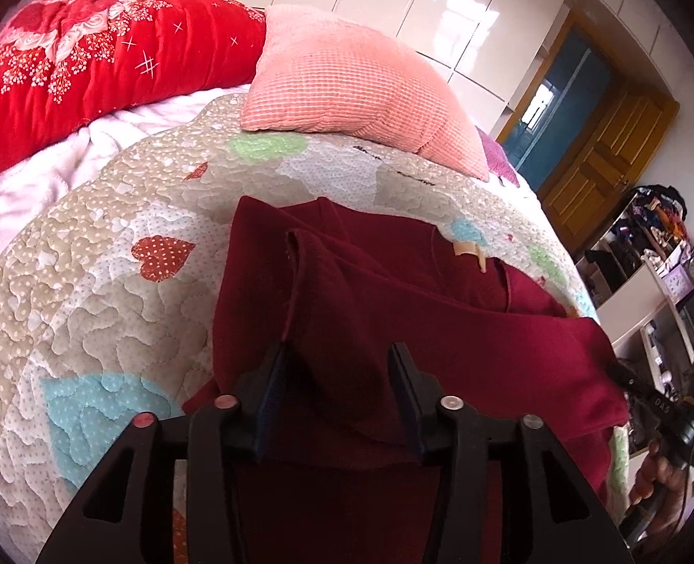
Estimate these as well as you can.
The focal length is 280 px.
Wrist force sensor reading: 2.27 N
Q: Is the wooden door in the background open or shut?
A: Open
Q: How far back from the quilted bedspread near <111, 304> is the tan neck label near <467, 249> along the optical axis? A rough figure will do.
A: 13 centimetres.
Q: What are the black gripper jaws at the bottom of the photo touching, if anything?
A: They appear to be touching or right up against the dark red cloth, though it's hard to tell whether they are gripping it.
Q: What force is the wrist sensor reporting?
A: 2.27 N
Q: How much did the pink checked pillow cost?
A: The photo can't tell us what the pillow cost.
